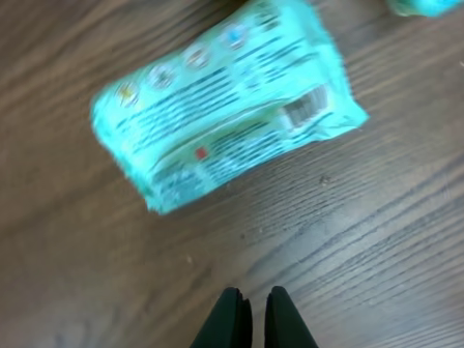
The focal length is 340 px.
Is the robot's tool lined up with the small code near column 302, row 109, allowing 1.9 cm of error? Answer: no
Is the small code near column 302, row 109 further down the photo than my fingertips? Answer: no
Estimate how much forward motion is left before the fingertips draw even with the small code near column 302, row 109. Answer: approximately 93 mm
